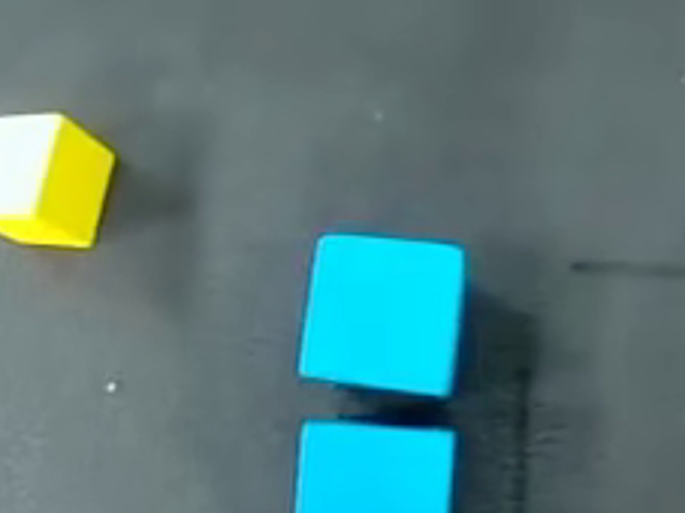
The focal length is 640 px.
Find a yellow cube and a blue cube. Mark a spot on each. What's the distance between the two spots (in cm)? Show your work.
Yellow cube: pixel (43, 173), depth ≈ 14.4 cm
Blue cube: pixel (384, 297), depth ≈ 12.7 cm
Difference across the image ≈ 9.5 cm
Depth difference = 14.4 − 12.7 = 1.7 cm
Total distance = √(difference across the image² + depth difference²) = √(9.5² + 1.7²) = 9.7 cm
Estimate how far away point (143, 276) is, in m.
0.168
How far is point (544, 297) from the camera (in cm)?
15.2
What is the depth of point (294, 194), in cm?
16.5
